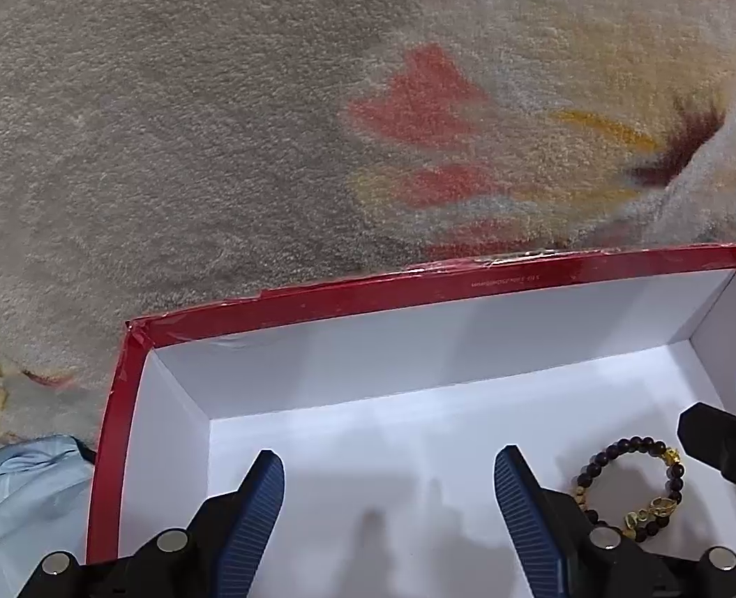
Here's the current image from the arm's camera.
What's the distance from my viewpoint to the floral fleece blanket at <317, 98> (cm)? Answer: Roughly 12.5 centimetres from the viewpoint.
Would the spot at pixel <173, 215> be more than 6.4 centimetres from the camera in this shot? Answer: yes
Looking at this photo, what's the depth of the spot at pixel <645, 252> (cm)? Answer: It's about 17.0 centimetres away.
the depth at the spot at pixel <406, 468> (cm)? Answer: Its depth is about 20.2 centimetres.
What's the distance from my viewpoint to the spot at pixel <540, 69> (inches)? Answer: I'd estimate 4.7 inches.
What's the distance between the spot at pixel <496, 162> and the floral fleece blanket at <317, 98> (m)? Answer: About 0.068 metres apart.
